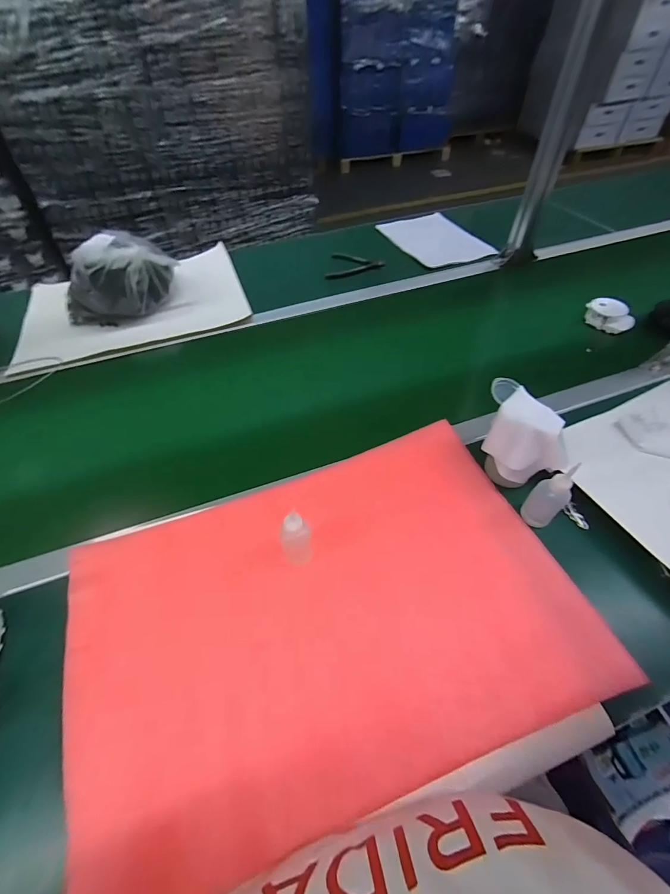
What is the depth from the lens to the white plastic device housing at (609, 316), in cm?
72.2
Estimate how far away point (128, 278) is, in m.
0.74
